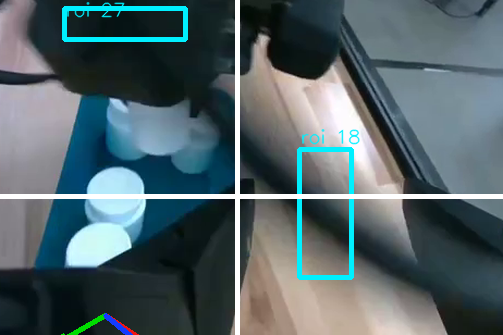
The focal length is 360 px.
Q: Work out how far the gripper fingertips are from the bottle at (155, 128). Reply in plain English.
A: About 16 centimeters straight-line.
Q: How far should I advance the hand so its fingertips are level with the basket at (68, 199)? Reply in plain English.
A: 12 centimeters along the approach axis.
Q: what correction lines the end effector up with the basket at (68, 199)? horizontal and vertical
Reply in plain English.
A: Shift 18 centimeters left and 7 centimeters down.
